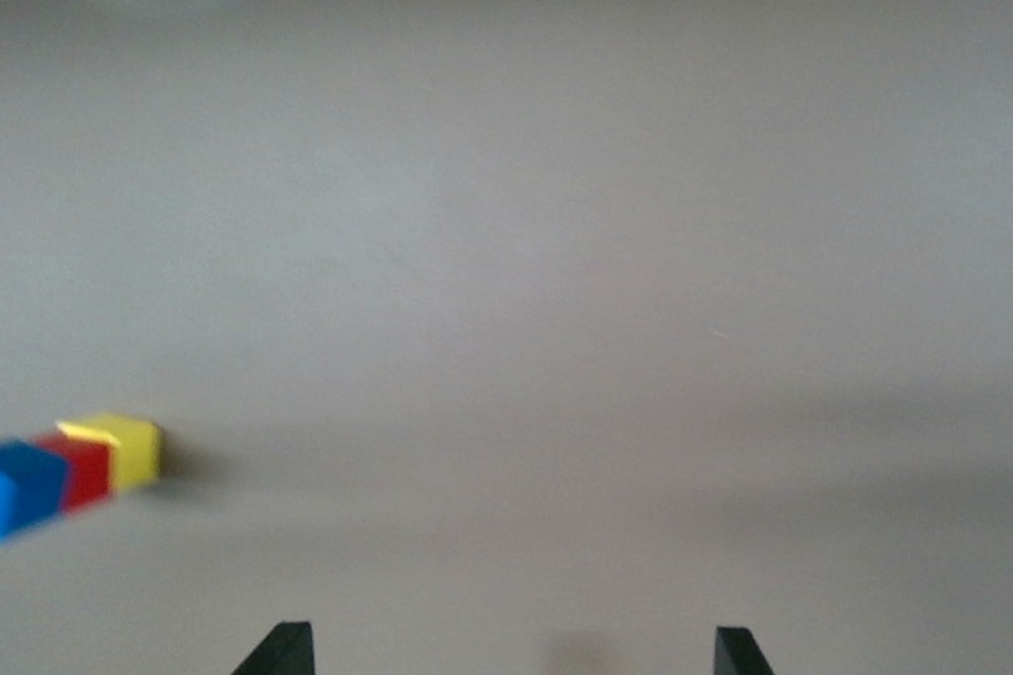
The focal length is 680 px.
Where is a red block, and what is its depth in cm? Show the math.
Location: (90, 459)
Opposite edges: (67, 438), (95, 500)
Apparent size = sqrt((95 - 67)^2 + (500 - 438)^2) = 68 px
Physical size: about 5.3 cm
Depth = focal length * physical size / apparent size = 680 * 5.3 / 68 = 53.0 cm
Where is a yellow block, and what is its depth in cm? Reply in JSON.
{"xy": [133, 437], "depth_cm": 56.3}
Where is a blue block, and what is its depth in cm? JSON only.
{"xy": [30, 473], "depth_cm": 46.3}
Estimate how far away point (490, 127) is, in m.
0.52
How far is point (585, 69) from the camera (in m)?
0.50
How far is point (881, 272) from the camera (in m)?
0.50
